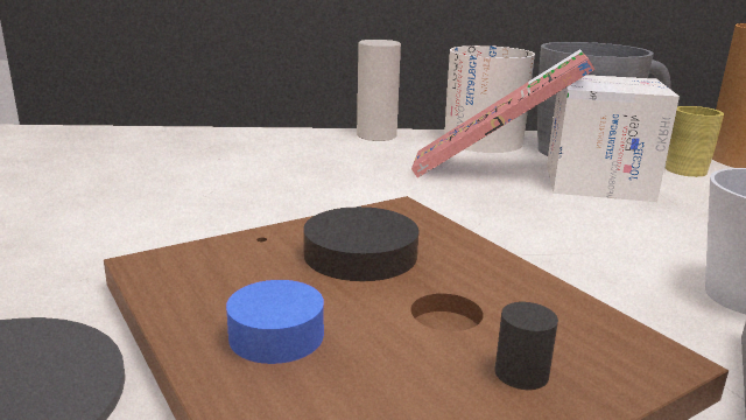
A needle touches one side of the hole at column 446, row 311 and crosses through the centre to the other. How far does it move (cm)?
3 centimeters.

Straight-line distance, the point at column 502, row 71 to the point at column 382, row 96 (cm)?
9 centimeters.

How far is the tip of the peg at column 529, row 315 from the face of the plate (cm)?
2 centimeters.

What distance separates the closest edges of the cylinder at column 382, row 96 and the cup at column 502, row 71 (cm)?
4 centimeters.

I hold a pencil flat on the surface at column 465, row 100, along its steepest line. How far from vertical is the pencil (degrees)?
0°.

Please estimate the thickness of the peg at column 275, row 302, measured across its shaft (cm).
3 centimeters.

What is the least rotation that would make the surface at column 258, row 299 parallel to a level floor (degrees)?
0°.

